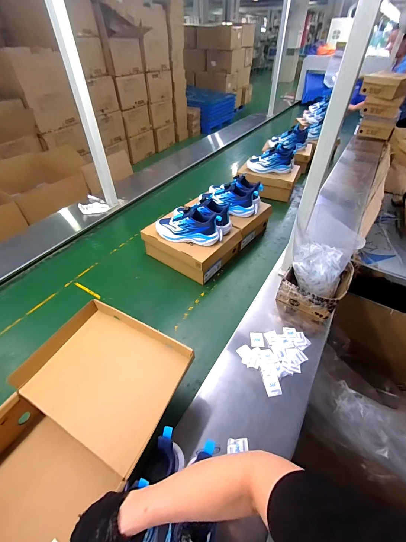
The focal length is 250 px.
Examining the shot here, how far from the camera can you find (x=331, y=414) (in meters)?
0.68

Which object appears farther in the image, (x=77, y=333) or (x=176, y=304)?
(x=176, y=304)

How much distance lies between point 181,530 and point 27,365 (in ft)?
1.44

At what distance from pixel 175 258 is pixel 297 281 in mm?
427

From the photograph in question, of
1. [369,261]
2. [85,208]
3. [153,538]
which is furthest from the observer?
[85,208]

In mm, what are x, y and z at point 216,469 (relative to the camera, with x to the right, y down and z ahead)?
(18, 263, 329)

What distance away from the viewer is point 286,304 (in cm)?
80.1

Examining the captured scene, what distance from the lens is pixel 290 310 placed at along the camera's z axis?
2.644 ft

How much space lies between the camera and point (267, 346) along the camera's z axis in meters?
0.69

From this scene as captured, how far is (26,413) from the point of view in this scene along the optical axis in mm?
568

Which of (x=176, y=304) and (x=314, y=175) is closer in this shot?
(x=314, y=175)

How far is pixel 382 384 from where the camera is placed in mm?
1062

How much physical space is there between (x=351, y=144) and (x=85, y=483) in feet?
8.61

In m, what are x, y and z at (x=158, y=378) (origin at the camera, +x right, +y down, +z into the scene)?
(-0.100, 0.241, 0.557)

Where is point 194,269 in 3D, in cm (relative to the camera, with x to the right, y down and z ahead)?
(-3.1, -0.6, 87.0)

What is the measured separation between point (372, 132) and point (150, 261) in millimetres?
2088

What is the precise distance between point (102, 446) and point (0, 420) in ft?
0.73

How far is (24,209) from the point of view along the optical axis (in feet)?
5.47

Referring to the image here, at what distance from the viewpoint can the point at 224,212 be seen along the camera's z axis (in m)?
0.88

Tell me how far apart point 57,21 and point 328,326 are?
1.27 m

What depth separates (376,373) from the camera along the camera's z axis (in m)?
1.07

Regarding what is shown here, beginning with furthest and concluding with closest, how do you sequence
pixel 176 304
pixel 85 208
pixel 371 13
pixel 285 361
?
pixel 85 208
pixel 176 304
pixel 285 361
pixel 371 13

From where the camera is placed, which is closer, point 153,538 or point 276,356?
point 153,538
